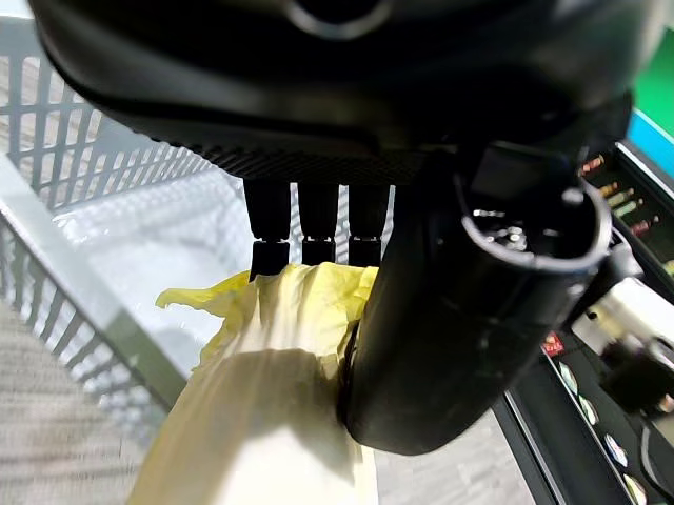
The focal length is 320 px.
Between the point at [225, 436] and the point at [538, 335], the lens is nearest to the point at [538, 335].
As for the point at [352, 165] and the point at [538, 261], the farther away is the point at [352, 165].
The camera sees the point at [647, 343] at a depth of 19.8 cm.
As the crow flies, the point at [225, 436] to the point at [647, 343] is 24.4 cm.
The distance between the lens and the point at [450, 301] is 5.6 cm.
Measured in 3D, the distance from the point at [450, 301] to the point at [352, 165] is 4.2 cm.
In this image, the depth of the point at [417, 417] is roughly 8.1 cm.
